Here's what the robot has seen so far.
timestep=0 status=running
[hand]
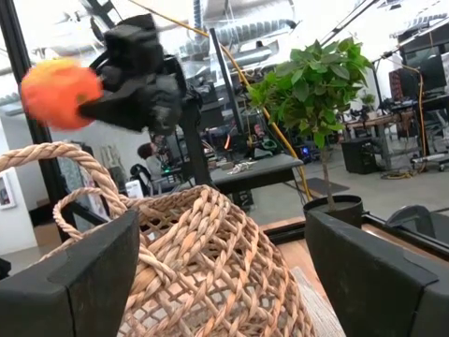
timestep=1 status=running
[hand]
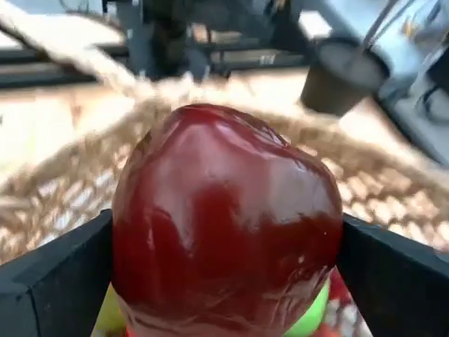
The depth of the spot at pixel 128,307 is 0.3 ft.
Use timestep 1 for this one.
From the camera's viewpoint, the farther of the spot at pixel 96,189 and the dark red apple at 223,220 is the spot at pixel 96,189.
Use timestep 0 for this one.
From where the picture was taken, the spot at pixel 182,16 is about 13.9 ft away.
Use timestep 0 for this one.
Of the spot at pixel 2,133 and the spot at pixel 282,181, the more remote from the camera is the spot at pixel 2,133.
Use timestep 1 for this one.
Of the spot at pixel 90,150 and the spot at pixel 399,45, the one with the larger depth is the spot at pixel 399,45.
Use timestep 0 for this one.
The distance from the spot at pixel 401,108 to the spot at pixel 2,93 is 20.5 ft.
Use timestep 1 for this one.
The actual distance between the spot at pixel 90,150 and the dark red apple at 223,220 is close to 0.4 ft.
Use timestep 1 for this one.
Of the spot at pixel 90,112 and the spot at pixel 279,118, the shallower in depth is the spot at pixel 279,118.
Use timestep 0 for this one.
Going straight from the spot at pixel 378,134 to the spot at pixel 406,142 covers 1.4 ft.
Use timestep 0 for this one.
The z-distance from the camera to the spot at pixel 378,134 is 16.9 ft.
